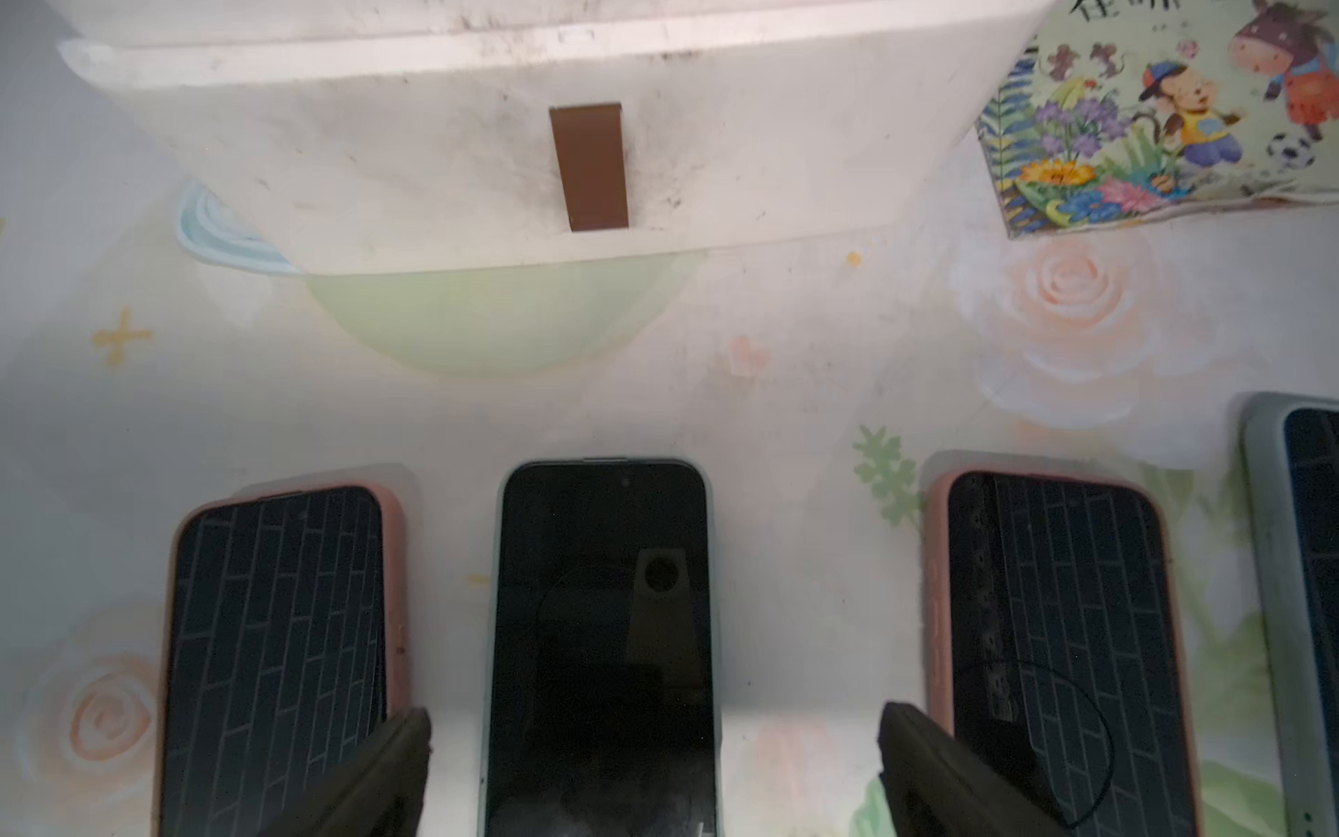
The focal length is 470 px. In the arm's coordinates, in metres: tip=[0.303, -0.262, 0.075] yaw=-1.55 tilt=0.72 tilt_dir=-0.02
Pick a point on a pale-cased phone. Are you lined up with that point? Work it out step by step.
Pale-cased phone: at (602, 637)
Going straight down, the gripper lands at: (649, 665)
Gap right in the image ≈ -0.015 m
Gap up in the image ≈ 0.007 m
Image right, in the arm's axes = (cos(yaw), sin(yaw)) = (cos(-1.55), sin(-1.55)) = (0.021, -1.000)
Image up, in the arm's axes = (-sin(yaw), cos(yaw)) = (1.000, 0.021)
Move = gap right * image right + gap up * image up = -0.015 * (0.021, -1.000) + 0.007 * (1.000, 0.021) = (0.007, 0.015) m
Goal = tip + move = (0.303, -0.262) + (0.007, 0.015) = (0.310, -0.247) m
Distance to move = sqrt(0.007^2 + 0.015^2) = 0.017 m
Lined up (within 0.02 m)? 0.017 < 0.02, so yes
